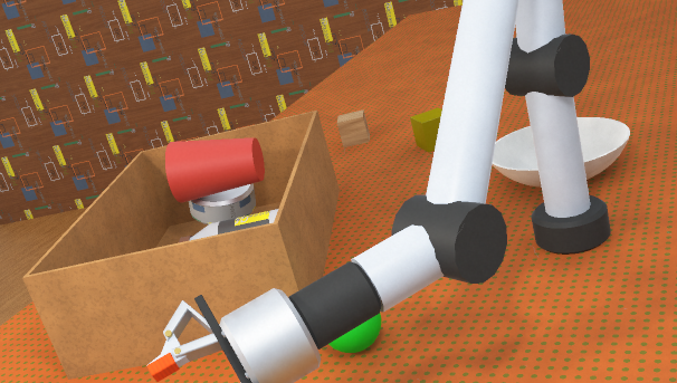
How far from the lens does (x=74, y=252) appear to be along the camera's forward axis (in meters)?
0.872

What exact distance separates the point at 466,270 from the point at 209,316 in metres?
0.179

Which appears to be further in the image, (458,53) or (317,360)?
(458,53)

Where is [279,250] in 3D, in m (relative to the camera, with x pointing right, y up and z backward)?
(-0.055, -0.055, -0.741)

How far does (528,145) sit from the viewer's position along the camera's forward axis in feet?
3.374

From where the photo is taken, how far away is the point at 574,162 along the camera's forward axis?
76.4 cm

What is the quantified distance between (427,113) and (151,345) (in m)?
0.582

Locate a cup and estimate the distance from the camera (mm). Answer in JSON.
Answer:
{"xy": [212, 166], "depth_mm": 942}

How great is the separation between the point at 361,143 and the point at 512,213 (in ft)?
1.433

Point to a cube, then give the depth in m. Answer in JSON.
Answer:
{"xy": [353, 128], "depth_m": 1.290}

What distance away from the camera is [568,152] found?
0.759 metres

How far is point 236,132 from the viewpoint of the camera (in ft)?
3.604

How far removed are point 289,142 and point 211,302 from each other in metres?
0.379

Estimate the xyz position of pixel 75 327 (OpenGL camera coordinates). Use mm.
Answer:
(-261, -135, -789)

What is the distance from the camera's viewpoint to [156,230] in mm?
1110

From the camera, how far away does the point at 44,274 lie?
76.9 centimetres

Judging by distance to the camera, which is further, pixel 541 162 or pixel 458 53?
pixel 541 162

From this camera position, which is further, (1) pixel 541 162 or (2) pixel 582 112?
(2) pixel 582 112

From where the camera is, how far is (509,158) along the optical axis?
3.315ft
